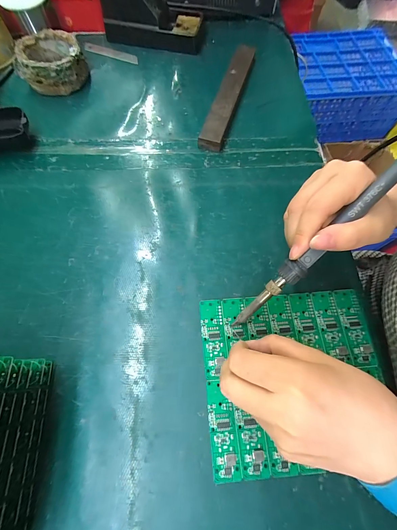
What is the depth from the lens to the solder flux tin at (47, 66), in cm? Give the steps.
Edges: (14, 63), (87, 63)
Actual size parallel to the image plane ≈ 10.6 cm
Apparent size = 87 − 14 = 73 px
Focal length ≈ 250 px
Distance from the camera = focal length × actual size ÷ apparent size = 250 × 10.6 ÷ 73 = 36.3 cm
